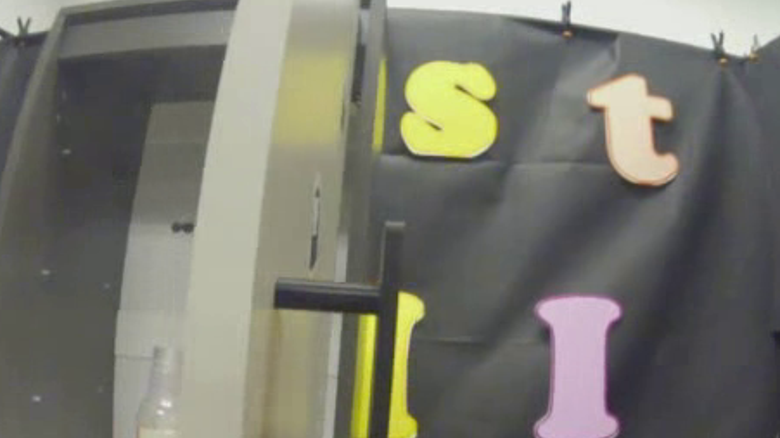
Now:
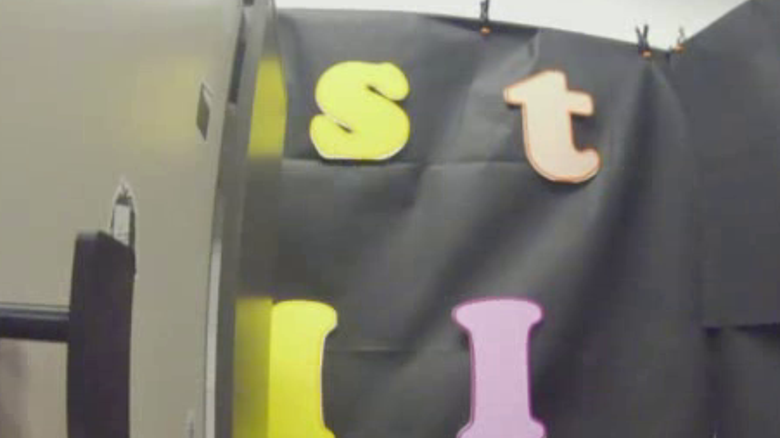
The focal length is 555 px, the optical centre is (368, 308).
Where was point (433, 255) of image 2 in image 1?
[517, 251]
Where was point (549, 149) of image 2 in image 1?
[630, 152]
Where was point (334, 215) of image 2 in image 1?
[424, 210]
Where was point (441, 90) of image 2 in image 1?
[527, 92]
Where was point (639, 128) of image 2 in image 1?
[715, 134]
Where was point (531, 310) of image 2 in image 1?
[611, 308]
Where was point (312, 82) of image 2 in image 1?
[402, 80]
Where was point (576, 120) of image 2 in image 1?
[657, 124]
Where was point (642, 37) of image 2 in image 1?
[718, 44]
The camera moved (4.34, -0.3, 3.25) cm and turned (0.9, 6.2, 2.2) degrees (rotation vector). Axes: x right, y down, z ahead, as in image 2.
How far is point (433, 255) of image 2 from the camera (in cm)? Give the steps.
Same point in image 1: (517, 251)
Lens distortion: too large to triangulate
Depth by eye ≈ 86.2 cm
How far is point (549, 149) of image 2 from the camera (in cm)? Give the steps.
Same point in image 1: (630, 152)
Lens distortion: too large to triangulate
Depth by eye ≈ 89.5 cm
